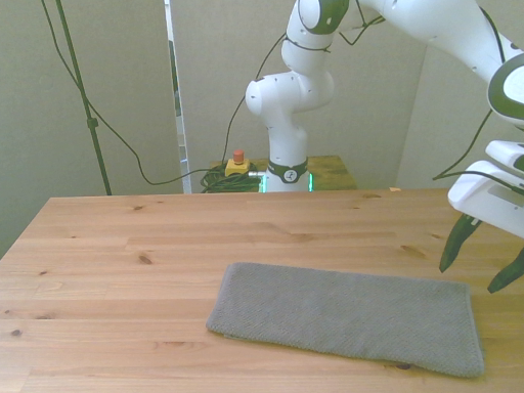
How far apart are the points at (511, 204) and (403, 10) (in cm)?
34.3
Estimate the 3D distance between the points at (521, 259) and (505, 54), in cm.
32.5
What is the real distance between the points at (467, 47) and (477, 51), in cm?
1.7
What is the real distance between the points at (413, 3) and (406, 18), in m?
0.03
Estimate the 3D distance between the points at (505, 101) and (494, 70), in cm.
15.2
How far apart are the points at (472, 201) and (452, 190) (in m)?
0.03
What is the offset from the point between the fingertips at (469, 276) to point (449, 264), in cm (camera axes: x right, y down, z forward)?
-3.9, -2.1, -1.6
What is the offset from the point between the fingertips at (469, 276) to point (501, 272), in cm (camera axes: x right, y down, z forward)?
4.7, -0.7, -0.7
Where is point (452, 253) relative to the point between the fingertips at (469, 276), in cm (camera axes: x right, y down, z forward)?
-3.9, -3.9, -2.4
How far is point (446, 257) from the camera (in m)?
0.61
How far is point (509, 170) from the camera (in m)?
0.52
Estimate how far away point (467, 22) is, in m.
0.63
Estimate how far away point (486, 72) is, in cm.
65.6
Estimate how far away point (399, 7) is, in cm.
64.1
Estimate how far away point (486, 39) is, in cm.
64.6
